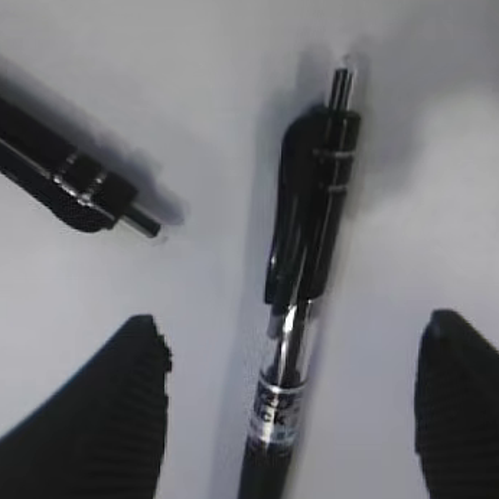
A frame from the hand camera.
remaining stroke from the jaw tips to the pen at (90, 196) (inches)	1.7
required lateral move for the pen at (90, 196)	left
